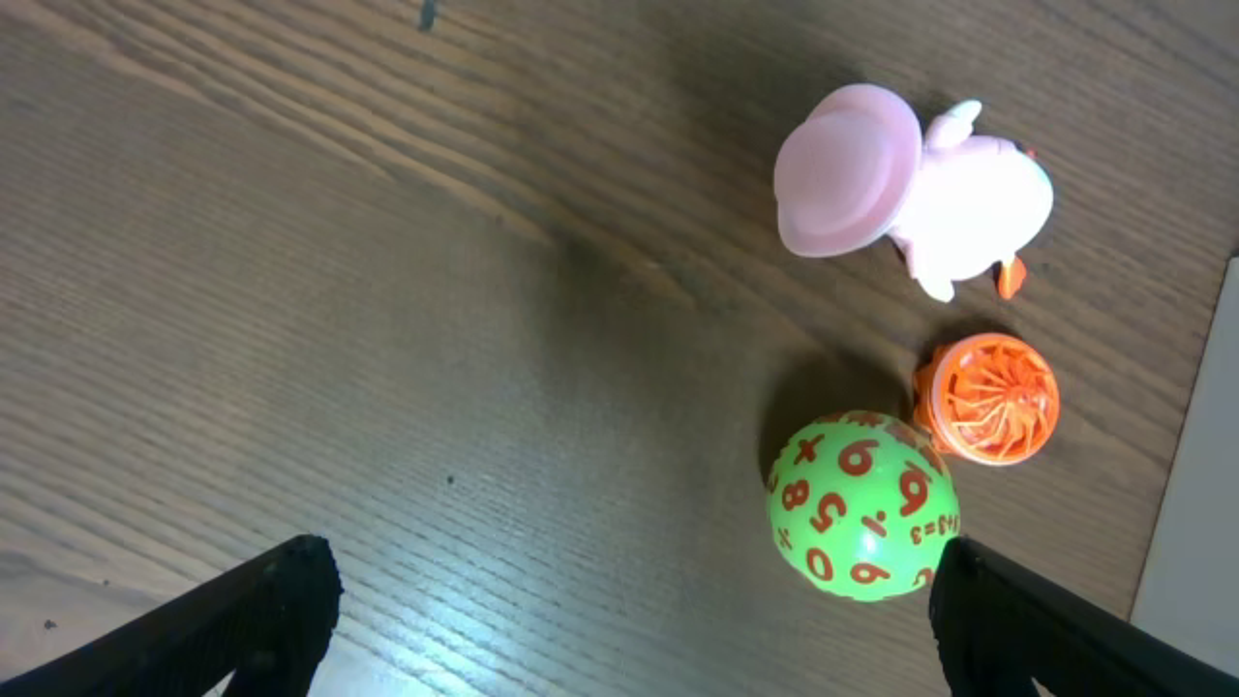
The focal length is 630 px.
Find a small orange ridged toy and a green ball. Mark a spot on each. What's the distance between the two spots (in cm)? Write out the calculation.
Small orange ridged toy: at (988, 395), depth ≈ 24.4 cm
Green ball: at (862, 508), depth ≈ 19.9 cm
Difference across the image ≈ 7.4 cm
Depth difference = 24.4 - 19.9 = 4.5 cm
Total distance = √(difference across the image² + depth difference²) = √(7.4² + 4.5²) = 8.7 cm
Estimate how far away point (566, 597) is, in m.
0.25
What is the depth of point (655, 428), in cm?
25.9
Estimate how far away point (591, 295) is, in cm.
26.2
